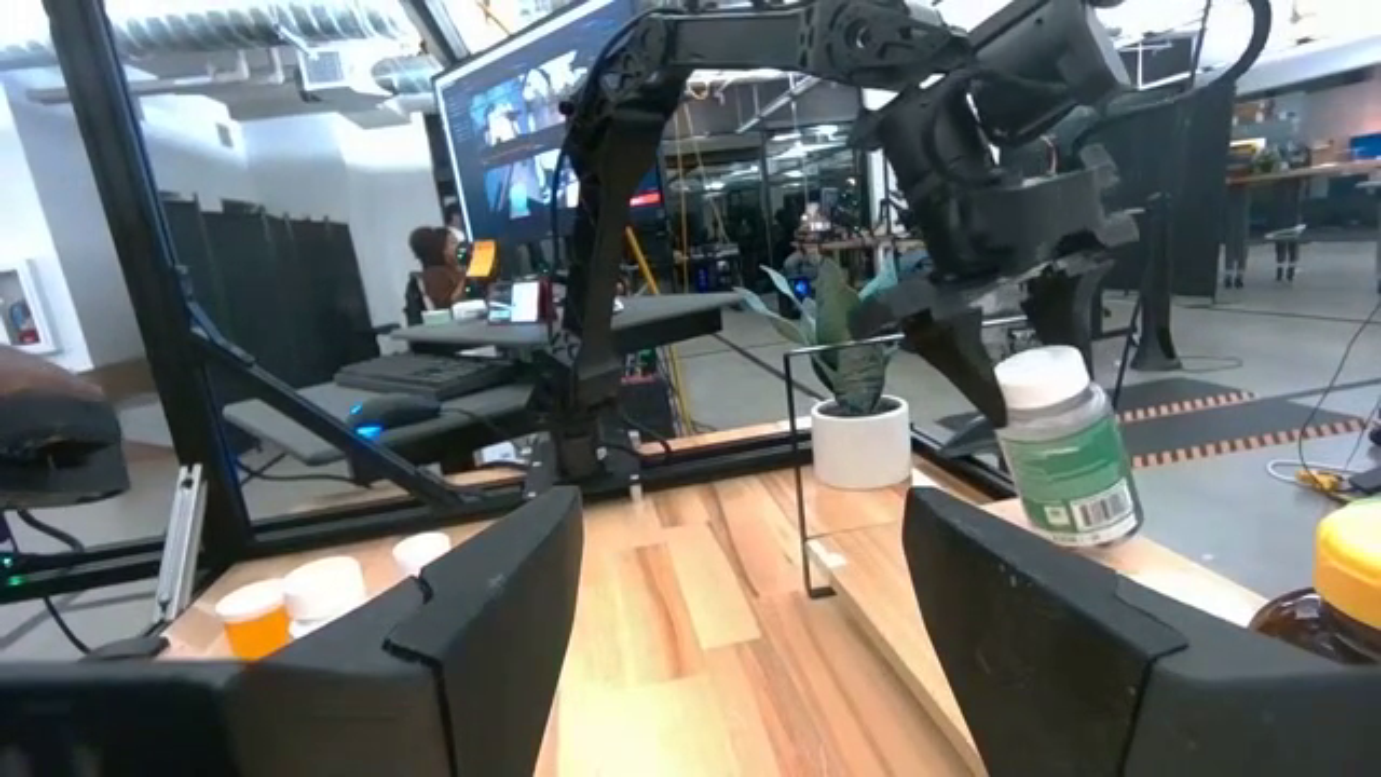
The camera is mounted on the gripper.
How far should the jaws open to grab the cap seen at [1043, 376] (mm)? Roughly 49 mm
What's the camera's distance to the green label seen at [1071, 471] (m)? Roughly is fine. Roughly 0.41 m
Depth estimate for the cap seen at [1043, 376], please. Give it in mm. Roughly 411 mm
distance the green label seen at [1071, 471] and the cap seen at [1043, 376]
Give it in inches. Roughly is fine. Roughly 2 in
